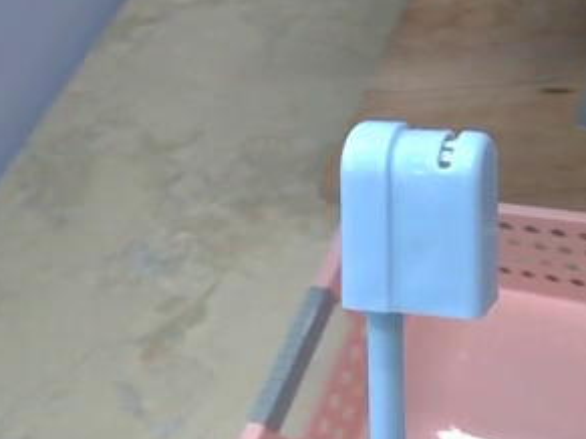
Along the camera's viewing axis, pixel [212, 212] is 674 millimetres out.
In the comparison between pixel [87, 206] and pixel [464, 232], the closer to the camera is pixel [464, 232].
Between pixel [446, 174] and pixel [158, 311], the one that comes first in depth is pixel [446, 174].
As the crow flies, pixel [87, 206] to pixel [464, 232] is 658 millimetres.
The image puts pixel [162, 278] at a depth of 660 millimetres.
Pixel [385, 39] lies at roughly 692 millimetres from the camera.
The Euclidean distance from pixel [385, 39] to pixel [212, 212] measures 192 millimetres.
